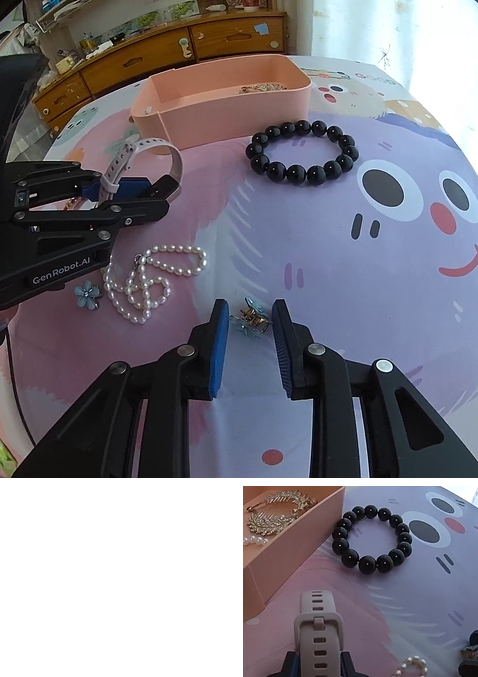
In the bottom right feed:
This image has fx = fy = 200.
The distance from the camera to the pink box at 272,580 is 5.3 inches.
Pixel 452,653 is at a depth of 5.7 inches.
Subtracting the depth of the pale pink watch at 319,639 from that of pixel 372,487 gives 8.0 inches.
